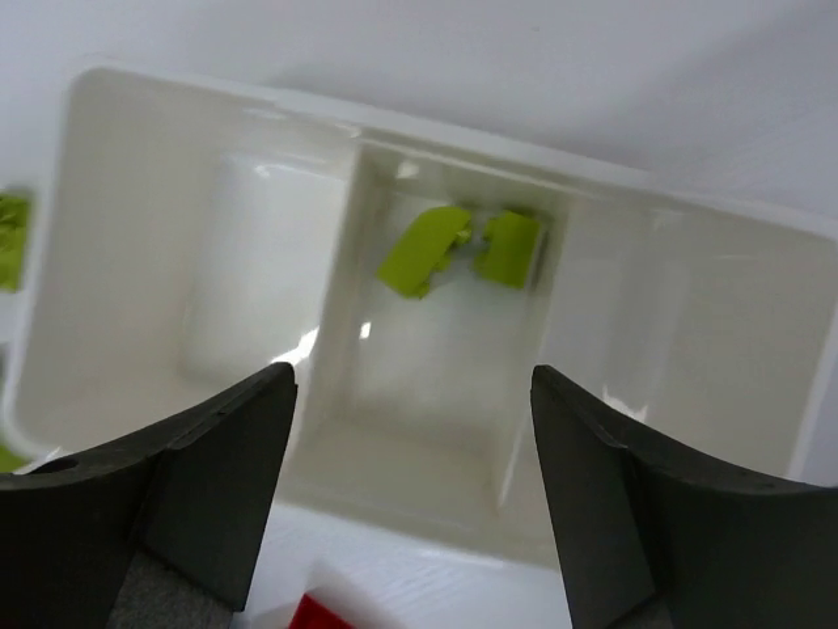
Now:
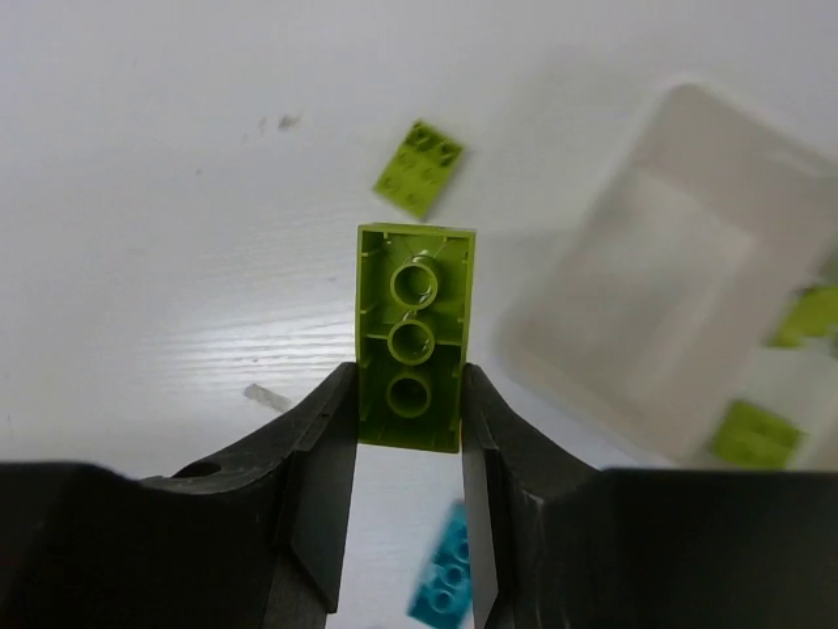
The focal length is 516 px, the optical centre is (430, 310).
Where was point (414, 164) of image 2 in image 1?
out of view
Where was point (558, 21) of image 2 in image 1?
[92, 28]
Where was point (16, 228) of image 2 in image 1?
out of view
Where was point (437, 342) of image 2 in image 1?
moved
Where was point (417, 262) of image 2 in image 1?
moved
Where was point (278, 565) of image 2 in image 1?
on the gripper
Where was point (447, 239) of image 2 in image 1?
moved
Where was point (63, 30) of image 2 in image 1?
out of view
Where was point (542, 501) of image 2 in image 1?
on the gripper
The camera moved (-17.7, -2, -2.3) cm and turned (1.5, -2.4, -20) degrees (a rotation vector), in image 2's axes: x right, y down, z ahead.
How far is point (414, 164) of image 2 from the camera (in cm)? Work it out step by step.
In image 1: out of view, so can't triangulate
Depth by eye ≈ 28.3 cm
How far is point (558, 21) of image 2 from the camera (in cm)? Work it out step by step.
In image 1: (92, 28)
Lens distortion: small
Corrected for the turn = (92, 28) rotated by (-1.5, 2.4, 20) degrees = (236, -40)
Parallax in x = 236 - 558 = -322 px
Pixels from centre = 236 - 430 = -194 px
Depth = (focal length · move right - pixels from centre · move ahead) / parallax = (516 · (-17.7) - (-194) · (-2.3)) / (-322) = (-9133.2 - 446.2) / (-322) = -9579.4 / (-322) = 29.7 cm
